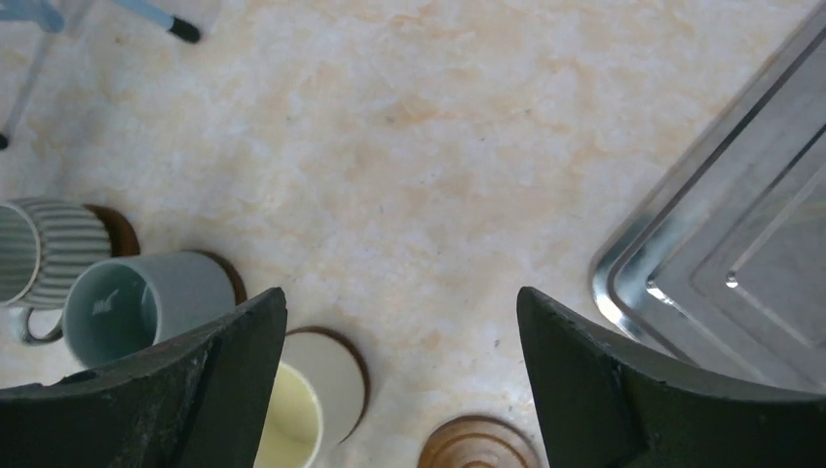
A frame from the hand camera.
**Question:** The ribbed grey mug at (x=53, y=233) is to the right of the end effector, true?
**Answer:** no

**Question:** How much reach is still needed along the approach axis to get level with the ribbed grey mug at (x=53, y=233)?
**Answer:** Approx. 14.7 centimeters.

